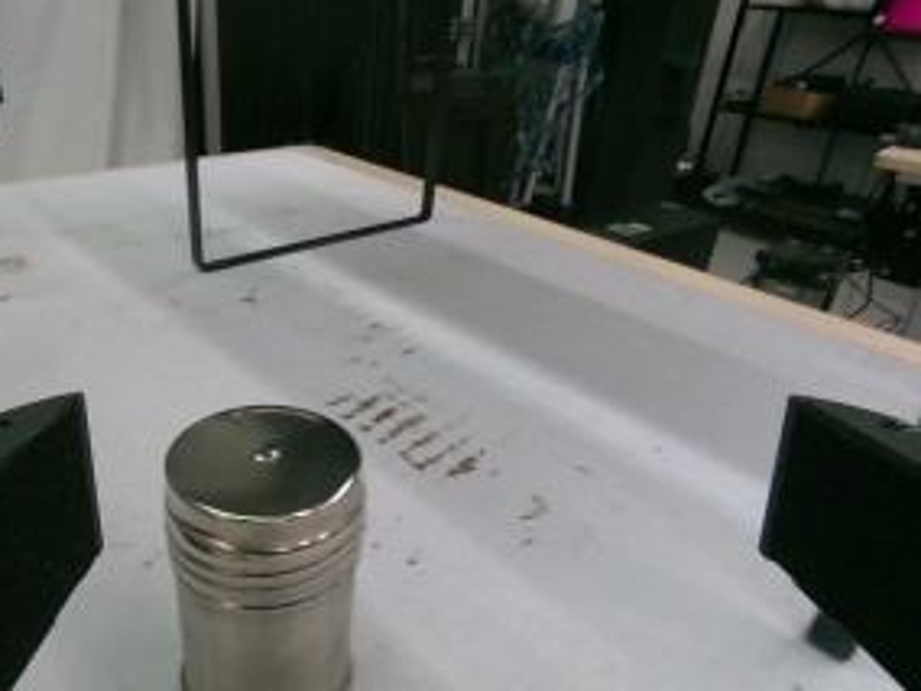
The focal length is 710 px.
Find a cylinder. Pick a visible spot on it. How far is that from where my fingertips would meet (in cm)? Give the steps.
Where the fingertips would meet: pixel (418, 431), depth: about 11.2 cm
Cylinder: pixel (264, 592), depth: about 13.7 cm
Ahead = object depth - fingertip depth = 13.7 - 11.2 = 2.5 cm
Right of the fingertips: about -2.8 cm
Down from the fingertips: about 3.3 cm
Distance = sqrt(ahead^2 + right^2 + down^2) = sqrt(2.5^2 + (-2.8)^2 + 3.3^2) = 5.0 cm
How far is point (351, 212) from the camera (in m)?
0.548
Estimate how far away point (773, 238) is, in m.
2.704
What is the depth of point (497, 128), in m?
2.115
